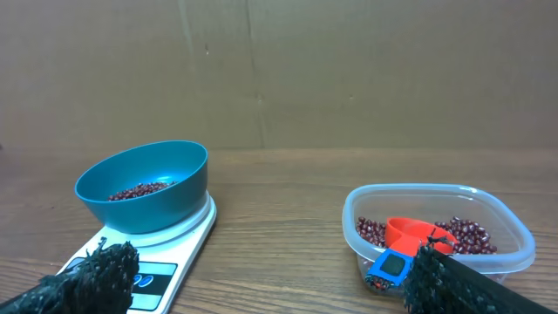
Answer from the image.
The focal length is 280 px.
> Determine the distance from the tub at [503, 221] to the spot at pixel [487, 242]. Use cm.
About 2.9 centimetres.
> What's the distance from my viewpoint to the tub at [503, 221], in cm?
About 27.2 centimetres.
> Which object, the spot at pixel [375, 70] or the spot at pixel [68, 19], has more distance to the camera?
The spot at pixel [68, 19].
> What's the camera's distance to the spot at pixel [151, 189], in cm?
About 42.4 centimetres.
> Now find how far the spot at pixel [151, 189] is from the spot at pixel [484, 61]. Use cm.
About 59.8 centimetres.
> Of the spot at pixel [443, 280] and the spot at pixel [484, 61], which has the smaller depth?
The spot at pixel [443, 280].
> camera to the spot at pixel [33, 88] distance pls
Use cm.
About 72.5 centimetres.
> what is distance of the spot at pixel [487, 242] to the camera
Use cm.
About 28.7 centimetres.
